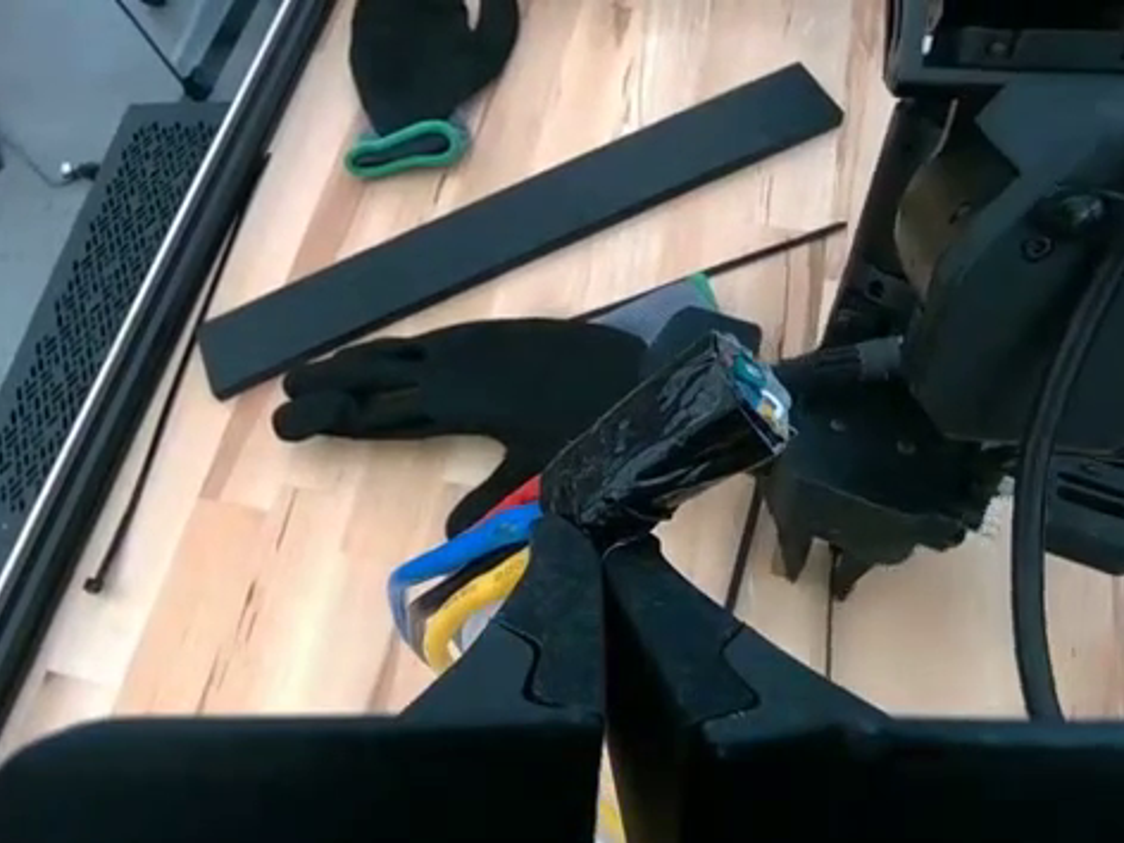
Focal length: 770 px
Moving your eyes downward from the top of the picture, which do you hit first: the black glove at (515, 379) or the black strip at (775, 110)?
the black strip
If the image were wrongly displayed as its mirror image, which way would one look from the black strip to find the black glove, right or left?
right
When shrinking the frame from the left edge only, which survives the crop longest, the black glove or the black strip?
the black strip
